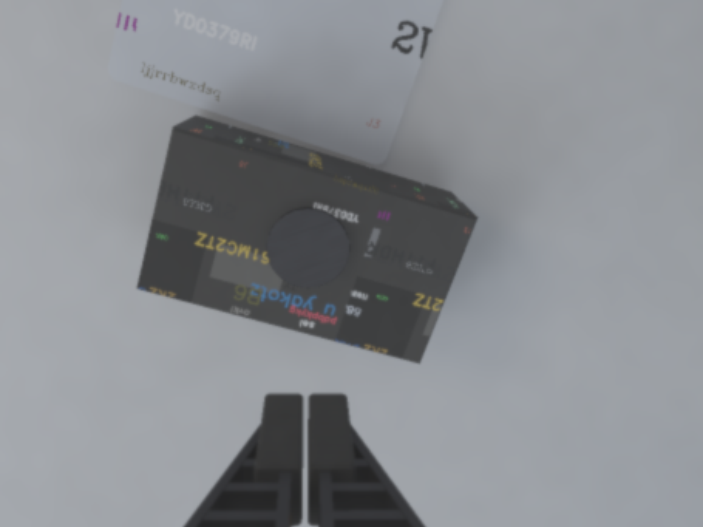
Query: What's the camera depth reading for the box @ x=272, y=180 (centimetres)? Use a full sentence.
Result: Looking through the camera, the box @ x=272, y=180 is about 14.5 cm away.
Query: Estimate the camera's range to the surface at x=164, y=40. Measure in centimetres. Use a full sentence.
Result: Seen from the camera, the surface at x=164, y=40 lies at a depth of 16.0 cm.
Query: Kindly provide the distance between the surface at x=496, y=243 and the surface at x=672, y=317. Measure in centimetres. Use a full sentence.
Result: The direct distance between the surface at x=496, y=243 and the surface at x=672, y=317 works out to 6.8 cm.
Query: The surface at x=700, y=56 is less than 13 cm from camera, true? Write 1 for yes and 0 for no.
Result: 0
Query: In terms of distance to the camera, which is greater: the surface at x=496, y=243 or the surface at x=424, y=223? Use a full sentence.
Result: Between the surface at x=496, y=243 and the surface at x=424, y=223, the one lying at greater depth is the surface at x=496, y=243.
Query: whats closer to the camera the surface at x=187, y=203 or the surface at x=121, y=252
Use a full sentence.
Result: Between the surface at x=187, y=203 and the surface at x=121, y=252, the one that comes first in depth is the surface at x=187, y=203.
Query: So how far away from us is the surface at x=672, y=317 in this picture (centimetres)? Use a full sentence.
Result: The distance between the lens and the surface at x=672, y=317 is 20.3 cm.
